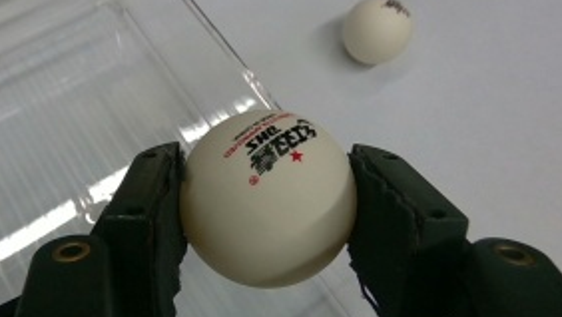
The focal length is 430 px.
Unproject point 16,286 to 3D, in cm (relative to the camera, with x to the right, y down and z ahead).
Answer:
(-12.9, 6.3, 19.5)

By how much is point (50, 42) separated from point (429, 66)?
238mm

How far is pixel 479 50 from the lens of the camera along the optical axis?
0.31 metres

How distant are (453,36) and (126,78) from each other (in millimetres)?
217

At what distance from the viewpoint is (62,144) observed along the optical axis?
22.4 cm

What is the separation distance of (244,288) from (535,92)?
229mm

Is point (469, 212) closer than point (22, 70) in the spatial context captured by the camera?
No

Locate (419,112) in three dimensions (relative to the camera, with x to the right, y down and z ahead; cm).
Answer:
(8.4, -2.8, 28.0)

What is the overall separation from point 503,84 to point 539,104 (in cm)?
2.5

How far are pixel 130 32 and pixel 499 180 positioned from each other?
24.0cm

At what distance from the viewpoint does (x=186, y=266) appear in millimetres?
217

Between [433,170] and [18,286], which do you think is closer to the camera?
[18,286]

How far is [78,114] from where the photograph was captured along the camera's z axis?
23.2cm

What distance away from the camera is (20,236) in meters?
0.20

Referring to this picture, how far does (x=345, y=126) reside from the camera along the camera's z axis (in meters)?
0.27

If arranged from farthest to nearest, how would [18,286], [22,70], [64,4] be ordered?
[64,4] → [22,70] → [18,286]

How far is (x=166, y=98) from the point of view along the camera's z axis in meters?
0.25

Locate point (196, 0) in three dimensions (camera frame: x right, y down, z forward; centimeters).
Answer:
(-5.5, -10.2, 27.5)

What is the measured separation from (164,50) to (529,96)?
0.775 ft

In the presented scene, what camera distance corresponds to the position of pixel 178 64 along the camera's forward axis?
0.26 m

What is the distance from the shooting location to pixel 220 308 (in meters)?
0.21

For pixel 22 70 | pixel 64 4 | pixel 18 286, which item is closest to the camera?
pixel 18 286

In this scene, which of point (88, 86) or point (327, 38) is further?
point (327, 38)
